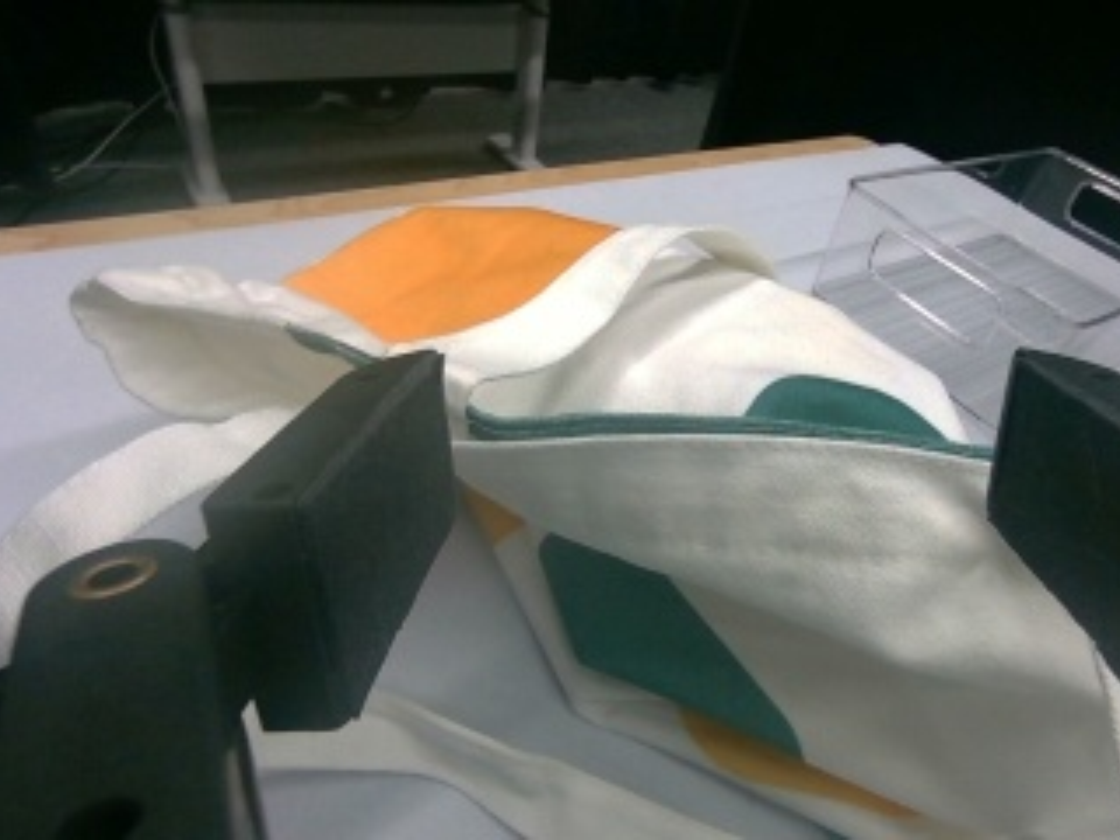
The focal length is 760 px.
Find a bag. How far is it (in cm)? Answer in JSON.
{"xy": [722, 477], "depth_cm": 17.1}
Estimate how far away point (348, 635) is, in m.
0.074
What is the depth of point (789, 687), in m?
0.208
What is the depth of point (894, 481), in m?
0.166
